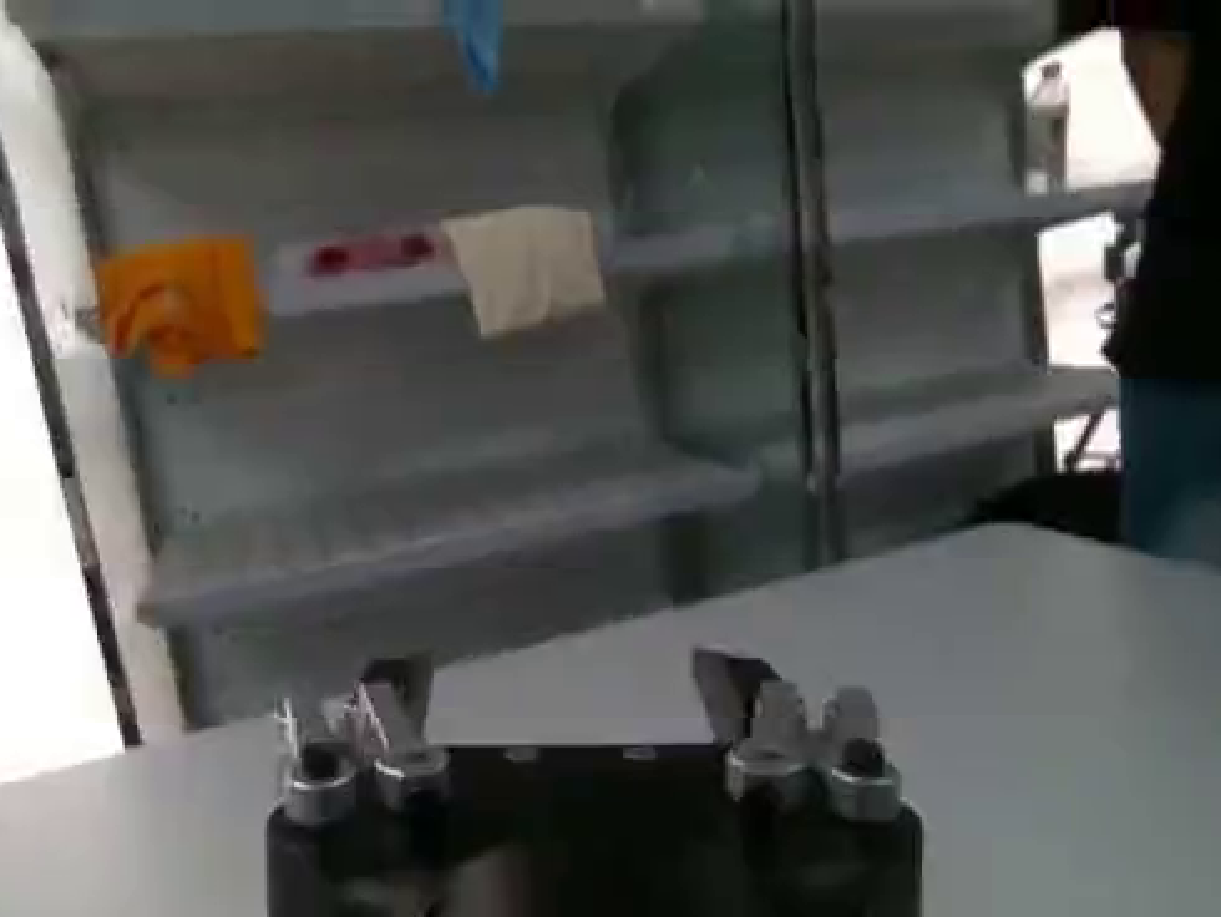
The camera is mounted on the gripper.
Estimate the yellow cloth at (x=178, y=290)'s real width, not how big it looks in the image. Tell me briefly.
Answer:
18.5 centimeters or so.
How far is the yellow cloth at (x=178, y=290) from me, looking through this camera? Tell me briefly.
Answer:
The yellow cloth at (x=178, y=290) sits about 97.3 centimeters away.
